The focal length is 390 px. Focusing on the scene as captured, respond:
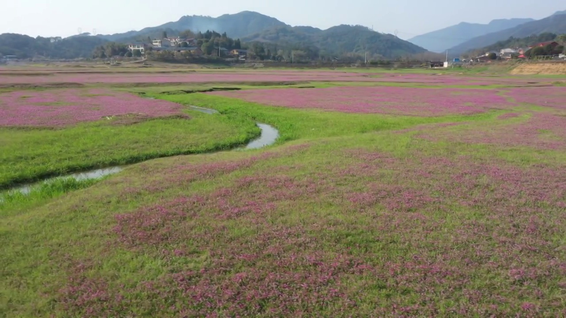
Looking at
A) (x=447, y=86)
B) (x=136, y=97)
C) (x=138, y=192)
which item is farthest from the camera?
(x=447, y=86)

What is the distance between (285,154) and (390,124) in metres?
9.91

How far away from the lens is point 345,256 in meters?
7.06

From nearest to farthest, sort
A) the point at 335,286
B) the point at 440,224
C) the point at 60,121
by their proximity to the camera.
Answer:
the point at 335,286 → the point at 440,224 → the point at 60,121

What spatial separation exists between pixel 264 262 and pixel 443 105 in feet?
95.1

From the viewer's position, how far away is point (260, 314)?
18.5 ft

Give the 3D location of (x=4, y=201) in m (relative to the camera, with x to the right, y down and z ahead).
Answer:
(-7.43, 1.13, 10.32)

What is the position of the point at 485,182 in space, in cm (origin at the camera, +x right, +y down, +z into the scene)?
(591, 69, 1127)

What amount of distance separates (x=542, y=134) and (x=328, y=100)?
1892cm

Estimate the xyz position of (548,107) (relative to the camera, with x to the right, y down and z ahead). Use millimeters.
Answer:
(20692, -4008, 30062)

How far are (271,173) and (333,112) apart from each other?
52.7 feet

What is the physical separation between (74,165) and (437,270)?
41.5ft

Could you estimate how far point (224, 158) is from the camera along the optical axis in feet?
48.0

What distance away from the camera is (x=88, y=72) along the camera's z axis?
7812 centimetres

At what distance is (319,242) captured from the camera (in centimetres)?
764

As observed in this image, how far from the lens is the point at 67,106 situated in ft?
91.9

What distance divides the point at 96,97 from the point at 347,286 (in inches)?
1361

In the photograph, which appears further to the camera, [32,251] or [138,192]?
[138,192]

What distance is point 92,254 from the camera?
7148 mm

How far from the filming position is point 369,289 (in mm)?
6137

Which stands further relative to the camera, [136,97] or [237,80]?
[237,80]

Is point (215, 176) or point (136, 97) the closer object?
point (215, 176)

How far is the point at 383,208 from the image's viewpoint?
9336 mm
